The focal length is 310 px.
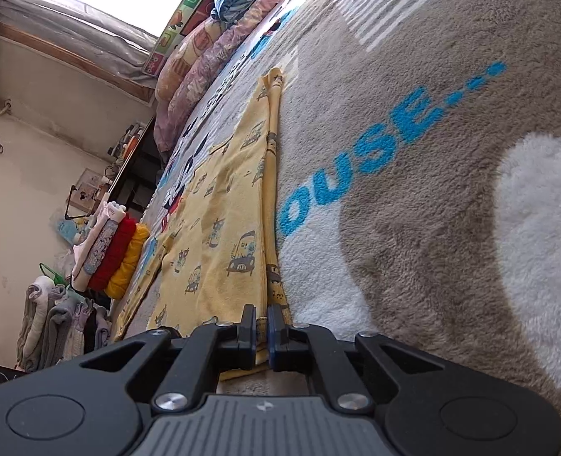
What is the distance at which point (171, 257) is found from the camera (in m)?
0.36

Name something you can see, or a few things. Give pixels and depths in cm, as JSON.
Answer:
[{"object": "blanket", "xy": [453, 165], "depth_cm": 10.2}]

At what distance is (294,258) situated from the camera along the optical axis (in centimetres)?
16.2

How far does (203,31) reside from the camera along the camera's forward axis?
1.21 metres

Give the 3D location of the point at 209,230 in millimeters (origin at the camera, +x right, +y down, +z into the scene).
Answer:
(-65, 2, 277)

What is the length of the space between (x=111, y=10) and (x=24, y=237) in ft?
5.14

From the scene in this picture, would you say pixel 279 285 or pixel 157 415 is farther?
pixel 279 285

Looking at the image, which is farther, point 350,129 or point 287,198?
point 287,198

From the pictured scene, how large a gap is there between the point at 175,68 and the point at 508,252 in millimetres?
1621

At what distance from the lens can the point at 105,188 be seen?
75.71 inches

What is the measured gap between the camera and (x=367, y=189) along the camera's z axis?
0.14 meters

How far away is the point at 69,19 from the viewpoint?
1224mm

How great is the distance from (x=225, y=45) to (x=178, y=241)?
1.14 metres

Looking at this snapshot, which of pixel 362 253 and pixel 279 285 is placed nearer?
pixel 362 253

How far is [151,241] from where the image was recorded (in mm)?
581

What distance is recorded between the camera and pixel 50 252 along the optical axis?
1613mm

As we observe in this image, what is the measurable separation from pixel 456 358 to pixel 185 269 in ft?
0.89

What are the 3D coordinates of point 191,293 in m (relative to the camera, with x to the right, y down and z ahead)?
(-0.078, 0.058, 0.262)
